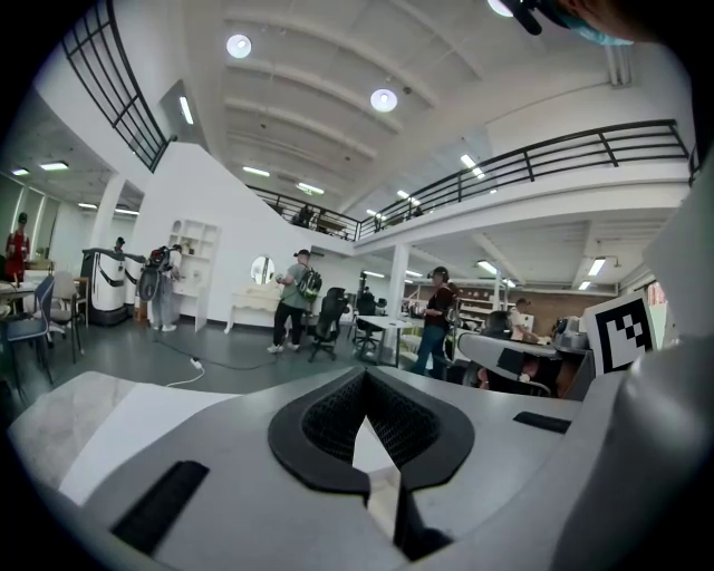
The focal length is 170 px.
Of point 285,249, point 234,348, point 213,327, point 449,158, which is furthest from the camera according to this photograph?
point 449,158

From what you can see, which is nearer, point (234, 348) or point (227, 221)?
point (234, 348)

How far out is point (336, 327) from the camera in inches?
99.79

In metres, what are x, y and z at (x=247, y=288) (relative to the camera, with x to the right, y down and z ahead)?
(-2.139, 0.056, 2.829)

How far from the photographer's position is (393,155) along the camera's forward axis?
14.235ft

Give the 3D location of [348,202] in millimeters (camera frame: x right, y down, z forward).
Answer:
(-485, -3358, 6391)

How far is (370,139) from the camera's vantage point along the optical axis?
4330 mm

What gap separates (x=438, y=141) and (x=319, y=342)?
5.093 metres

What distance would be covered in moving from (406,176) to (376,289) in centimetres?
435.3

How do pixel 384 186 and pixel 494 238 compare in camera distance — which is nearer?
pixel 494 238

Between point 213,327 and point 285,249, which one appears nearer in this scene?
point 213,327

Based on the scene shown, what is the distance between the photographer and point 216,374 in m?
1.367

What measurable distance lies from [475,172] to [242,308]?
208.45 inches

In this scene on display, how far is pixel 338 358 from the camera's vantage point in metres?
2.642

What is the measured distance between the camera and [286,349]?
8.220ft

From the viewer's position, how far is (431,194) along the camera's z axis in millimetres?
3398

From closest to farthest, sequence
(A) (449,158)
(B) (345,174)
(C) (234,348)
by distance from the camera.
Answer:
(C) (234,348) → (A) (449,158) → (B) (345,174)

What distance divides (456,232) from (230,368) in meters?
3.831

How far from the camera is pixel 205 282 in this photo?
2423 millimetres

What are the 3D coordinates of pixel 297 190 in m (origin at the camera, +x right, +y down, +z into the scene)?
(-2.861, -4.315, 6.769)

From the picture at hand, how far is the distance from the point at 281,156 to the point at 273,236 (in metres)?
4.317

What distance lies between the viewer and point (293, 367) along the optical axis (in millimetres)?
2044

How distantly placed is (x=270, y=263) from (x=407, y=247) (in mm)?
2992
